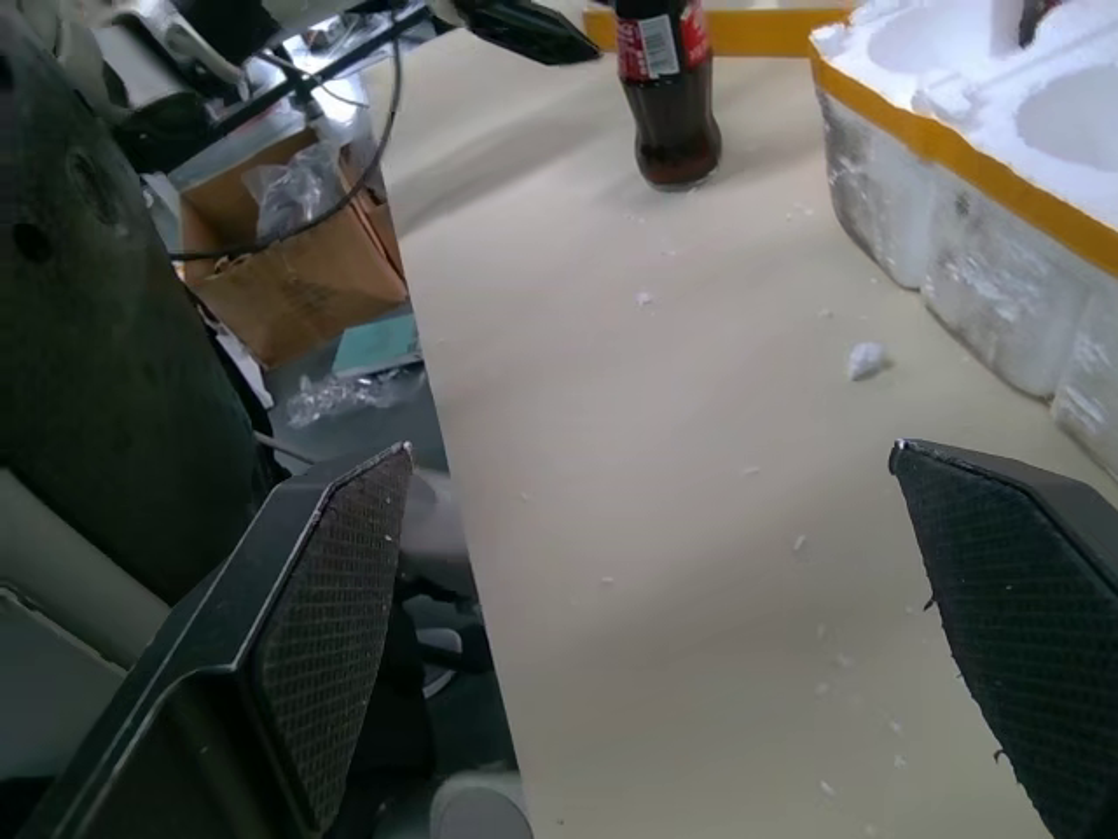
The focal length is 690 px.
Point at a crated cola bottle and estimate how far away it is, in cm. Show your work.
Pixel: (666, 62)
Opposite edges: (627, 96), (710, 87)
Apparent size = √((710 - 627)² + (96 - 87)²) = 83 px
Real size ≈ 4.8 cm
Depth = focal length · real size / apparent size = 690 · 4.8 / 83 = 39.9 cm
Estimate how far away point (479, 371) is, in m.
0.391
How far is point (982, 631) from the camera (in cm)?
7.9
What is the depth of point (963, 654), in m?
0.084
